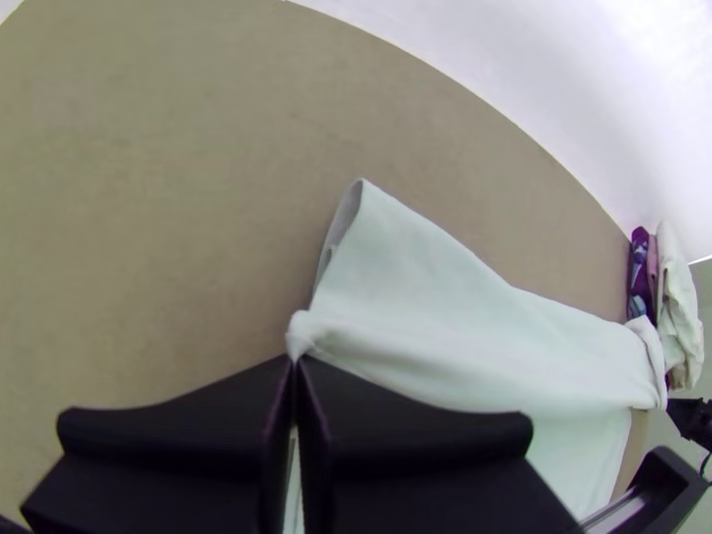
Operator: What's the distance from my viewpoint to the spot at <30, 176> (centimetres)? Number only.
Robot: 12.0
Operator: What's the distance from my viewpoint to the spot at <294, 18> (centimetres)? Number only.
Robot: 23.1
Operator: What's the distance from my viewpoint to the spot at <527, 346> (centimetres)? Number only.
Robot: 26.3
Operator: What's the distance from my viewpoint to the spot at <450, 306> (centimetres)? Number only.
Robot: 22.3
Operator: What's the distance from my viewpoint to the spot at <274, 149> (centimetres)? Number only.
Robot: 19.5
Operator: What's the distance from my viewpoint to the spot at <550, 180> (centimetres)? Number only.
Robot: 36.2
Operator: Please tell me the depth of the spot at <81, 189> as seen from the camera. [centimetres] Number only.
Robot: 13.6
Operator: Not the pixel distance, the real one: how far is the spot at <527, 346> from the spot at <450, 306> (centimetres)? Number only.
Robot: 10.3
